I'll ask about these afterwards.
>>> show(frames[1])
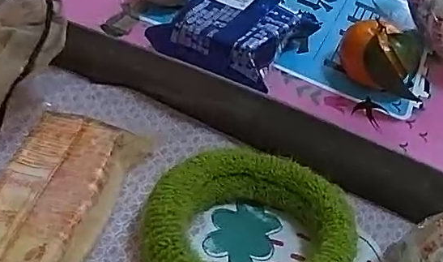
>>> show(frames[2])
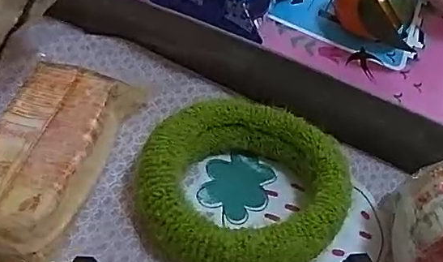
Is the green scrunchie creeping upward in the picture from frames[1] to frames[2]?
Yes.

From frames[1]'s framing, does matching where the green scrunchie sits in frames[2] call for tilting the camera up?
No.

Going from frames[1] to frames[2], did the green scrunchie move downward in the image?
No.

